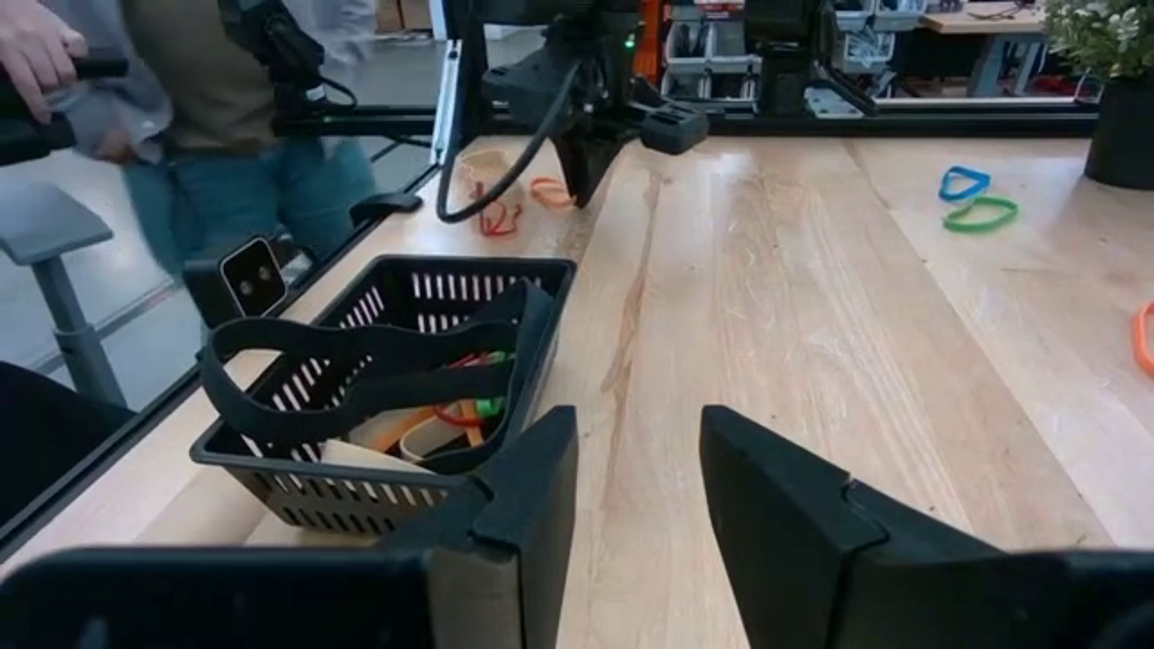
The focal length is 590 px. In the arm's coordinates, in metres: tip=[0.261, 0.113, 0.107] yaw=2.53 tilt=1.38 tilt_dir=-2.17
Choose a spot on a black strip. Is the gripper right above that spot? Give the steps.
Black strip: pixel (29, 521)
Where the gripper would land: below the image
Gap right in the image ≈ -0.252 m
Gap up in the image ≈ 0.080 m
Image right, in the arm's axes = (cos(yaw), sin(yaw)) = (cos(2.53), sin(2.53)) = (-0.819, 0.574)
Image up, in the arm's axes = (-sin(yaw), cos(yaw)) = (-0.574, -0.819)
Move = gap right · image right + gap up · image up = -0.252 · (-0.819, 0.574) + 0.080 · (-0.574, -0.819) = (0.160, -0.210) m
New position = tip + move = (0.261, 0.113) + (0.160, -0.210) = (0.421, -0.097) m
Distance to move = √(0.160² + (-0.210)²) = 0.264 m
Lined up (within 0.02 m)? 0.264 ≥ 0.02, so no
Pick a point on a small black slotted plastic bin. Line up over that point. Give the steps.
Small black slotted plastic bin: pixel (419, 294)
Where the gripper would land: below the image
Gap right in the image ≈ -0.105 m
Gap up in the image ≈ 0.199 m
Image right, in the arm's axes = (cos(yaw), sin(yaw)) = (cos(2.53), sin(2.53)) = (-0.819, 0.574)
Image up, in the arm's axes = (-sin(yaw), cos(yaw)) = (-0.574, -0.819)
Move = gap right · image right + gap up · image up = -0.105 · (-0.819, 0.574) + 0.199 · (-0.574, -0.819) = (-0.028, -0.223) m
New position = tip + move = (0.261, 0.113) + (-0.028, -0.223) = (0.233, -0.110) m
Distance to move = √((-0.028)² + (-0.223)²) = 0.225 m
Lined up before moving (within 0.02 m)? 0.225 ≥ 0.02, so no
